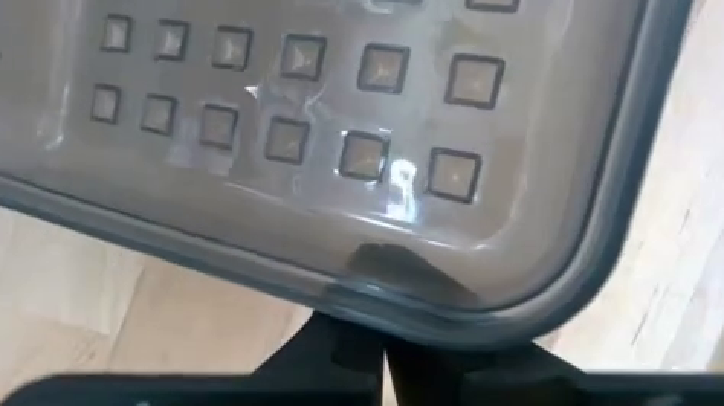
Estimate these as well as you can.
| the spot at (707, 264) camera distance | 19.9 cm |
| the spot at (338, 335) depth value | 7.0 cm |
| the spot at (698, 232) camera distance | 19.7 cm |
| the spot at (628, 269) z-depth | 18.9 cm |
| the spot at (11, 235) distance to camera | 13.3 cm |
| straight-line distance the spot at (628, 269) to the spot at (707, 264) | 3.7 cm |
